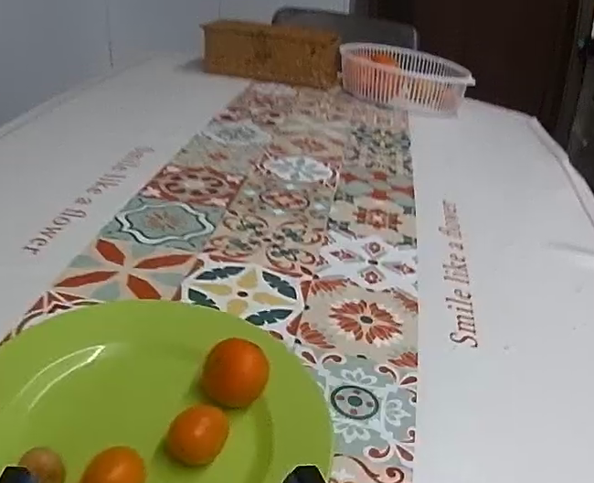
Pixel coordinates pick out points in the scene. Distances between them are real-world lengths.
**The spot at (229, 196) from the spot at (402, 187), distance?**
It comes to 21.9 centimeters.

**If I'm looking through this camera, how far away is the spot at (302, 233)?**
Looks like 54.6 centimeters.

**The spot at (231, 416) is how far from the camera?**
Around 32.2 centimeters.

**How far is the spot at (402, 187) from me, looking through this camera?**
That's 68.2 centimeters.

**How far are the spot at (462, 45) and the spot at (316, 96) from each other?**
My estimate is 158.7 centimeters.

